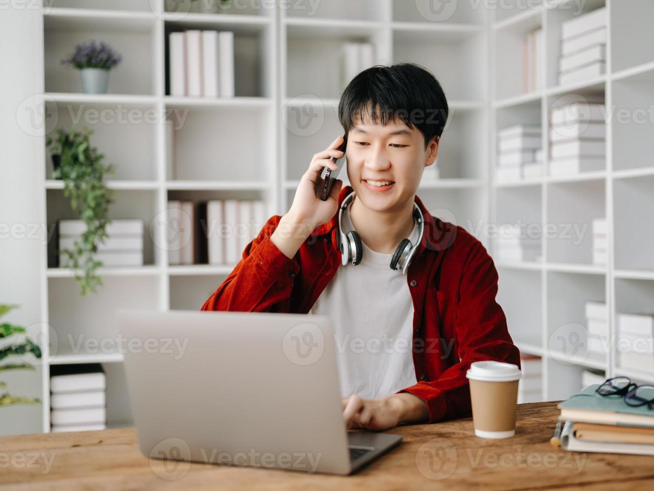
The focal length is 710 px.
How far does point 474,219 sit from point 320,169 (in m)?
2.14

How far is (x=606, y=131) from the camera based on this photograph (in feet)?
9.40

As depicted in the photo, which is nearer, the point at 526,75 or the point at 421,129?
the point at 421,129

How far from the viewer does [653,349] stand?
8.65 feet

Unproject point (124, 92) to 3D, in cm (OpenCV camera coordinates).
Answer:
(-99, -75, 353)

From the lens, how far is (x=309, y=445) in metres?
0.99

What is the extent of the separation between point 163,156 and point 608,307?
2.03m

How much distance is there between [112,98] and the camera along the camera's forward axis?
10.4 feet

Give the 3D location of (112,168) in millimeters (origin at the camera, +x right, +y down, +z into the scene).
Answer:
(-960, -344, 3219)

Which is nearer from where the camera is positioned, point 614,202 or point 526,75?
point 614,202

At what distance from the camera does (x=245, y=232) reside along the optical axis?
339 centimetres

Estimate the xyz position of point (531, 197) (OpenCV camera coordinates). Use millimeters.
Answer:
(1058, -247, 3677)

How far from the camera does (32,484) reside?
3.19 ft

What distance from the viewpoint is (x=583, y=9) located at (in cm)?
326

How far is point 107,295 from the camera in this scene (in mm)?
3527

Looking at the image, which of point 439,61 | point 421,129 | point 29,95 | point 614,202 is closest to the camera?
point 421,129

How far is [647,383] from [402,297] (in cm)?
146

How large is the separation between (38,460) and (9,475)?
2.6 inches

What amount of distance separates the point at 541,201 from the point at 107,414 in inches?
96.2

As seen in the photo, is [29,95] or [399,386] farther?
[29,95]

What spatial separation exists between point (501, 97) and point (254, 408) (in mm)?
2988

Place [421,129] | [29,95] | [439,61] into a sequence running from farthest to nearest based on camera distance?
[439,61]
[29,95]
[421,129]

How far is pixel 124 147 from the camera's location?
11.5 ft
